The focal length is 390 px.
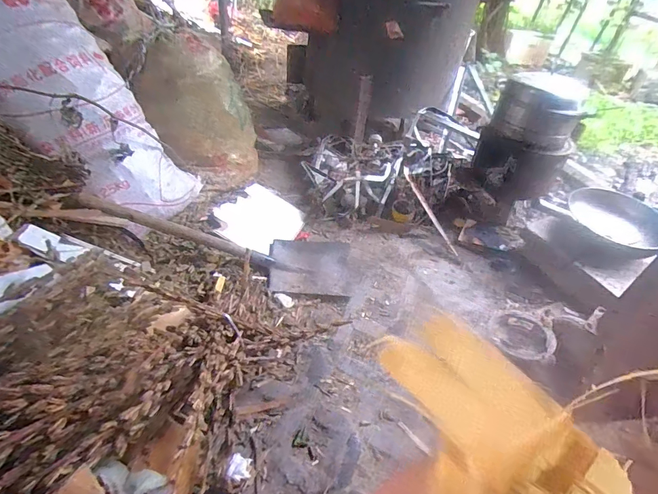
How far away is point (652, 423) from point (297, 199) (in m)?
1.296

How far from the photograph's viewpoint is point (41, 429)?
0.490m

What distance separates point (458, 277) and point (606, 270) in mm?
433

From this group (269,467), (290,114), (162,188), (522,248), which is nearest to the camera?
(269,467)

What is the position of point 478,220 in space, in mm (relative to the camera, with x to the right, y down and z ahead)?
(626, -112, 1635)

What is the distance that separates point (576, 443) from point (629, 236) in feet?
4.210

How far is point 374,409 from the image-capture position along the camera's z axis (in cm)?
95.6

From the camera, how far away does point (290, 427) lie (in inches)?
36.01

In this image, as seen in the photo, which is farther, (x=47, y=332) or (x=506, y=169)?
(x=506, y=169)

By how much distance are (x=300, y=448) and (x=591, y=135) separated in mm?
2187

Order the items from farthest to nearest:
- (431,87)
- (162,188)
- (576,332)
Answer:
(431,87), (162,188), (576,332)

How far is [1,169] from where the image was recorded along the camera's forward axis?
1030 millimetres

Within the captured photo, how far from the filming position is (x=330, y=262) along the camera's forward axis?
1345mm

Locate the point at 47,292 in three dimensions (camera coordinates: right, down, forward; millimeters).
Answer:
(-467, 75, 649)

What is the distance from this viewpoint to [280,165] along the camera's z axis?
1782 mm

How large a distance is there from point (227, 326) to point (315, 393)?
299mm

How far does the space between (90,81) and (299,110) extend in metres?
1.380

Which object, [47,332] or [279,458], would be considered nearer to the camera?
[47,332]

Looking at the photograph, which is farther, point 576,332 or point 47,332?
point 576,332

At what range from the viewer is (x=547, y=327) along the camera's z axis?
40.99 inches

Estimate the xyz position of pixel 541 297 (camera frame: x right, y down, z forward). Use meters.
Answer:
(0.698, 0.166, 1.282)

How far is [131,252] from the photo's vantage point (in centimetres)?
109.9

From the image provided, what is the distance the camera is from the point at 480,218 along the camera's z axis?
1.637 m
